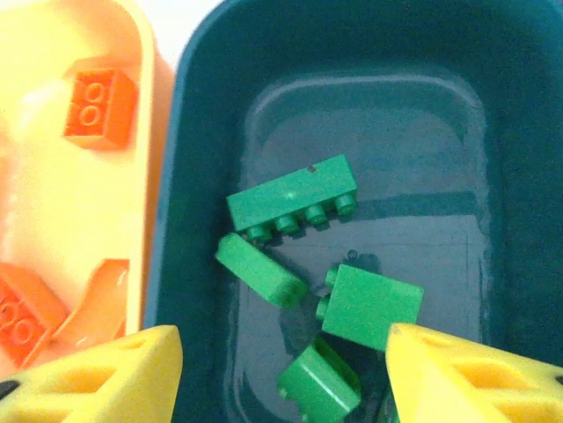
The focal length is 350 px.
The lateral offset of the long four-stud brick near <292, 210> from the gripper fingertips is 5 mm right.
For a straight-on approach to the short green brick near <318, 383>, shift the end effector 17 mm right and 65 mm down.
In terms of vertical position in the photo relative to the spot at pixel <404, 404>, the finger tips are further up.
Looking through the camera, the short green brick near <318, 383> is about 155 mm away.
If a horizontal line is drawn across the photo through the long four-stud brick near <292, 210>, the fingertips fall below it.
